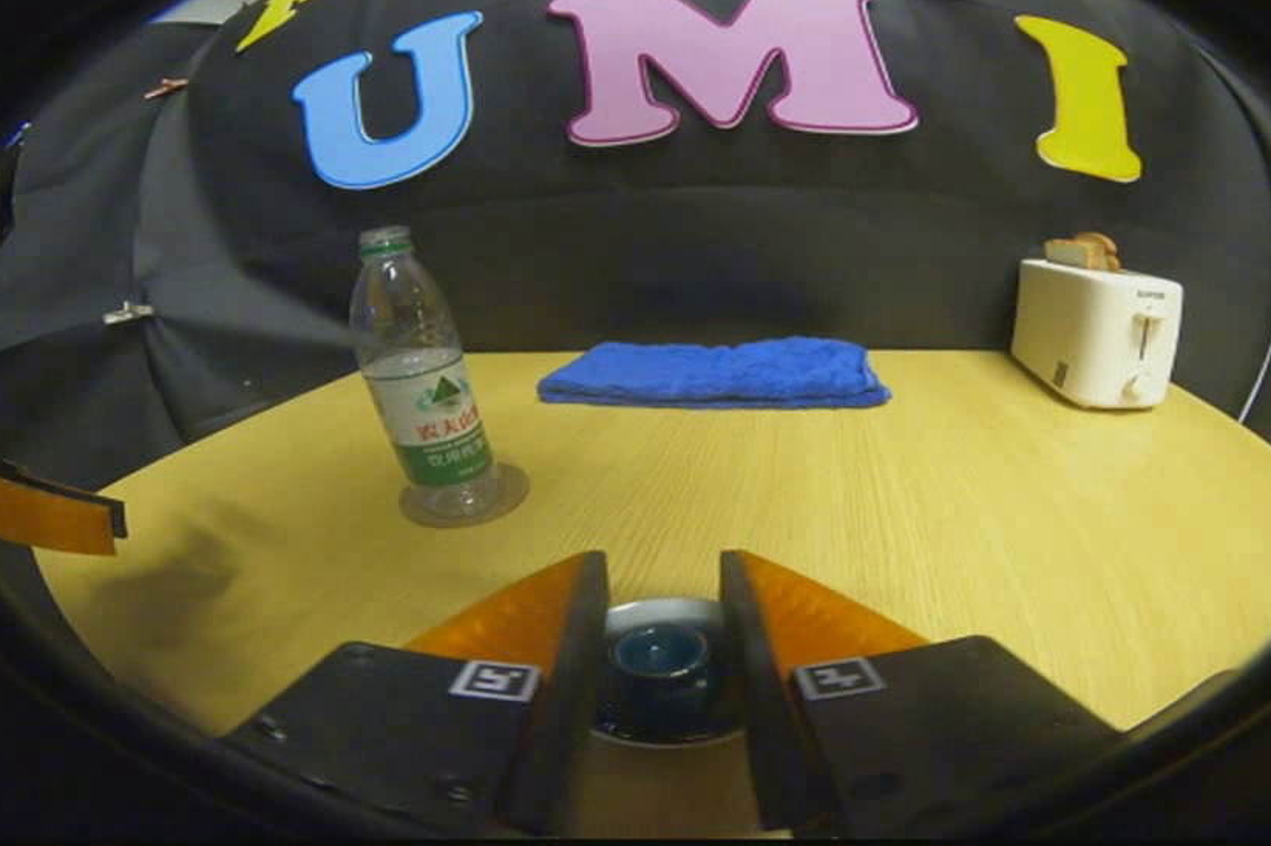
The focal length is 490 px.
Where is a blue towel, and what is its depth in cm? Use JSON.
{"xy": [791, 372], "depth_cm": 50.4}
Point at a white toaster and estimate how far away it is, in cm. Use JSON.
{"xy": [1066, 341], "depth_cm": 37.9}
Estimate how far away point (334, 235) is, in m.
0.621
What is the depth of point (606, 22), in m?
0.443
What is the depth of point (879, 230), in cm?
52.3
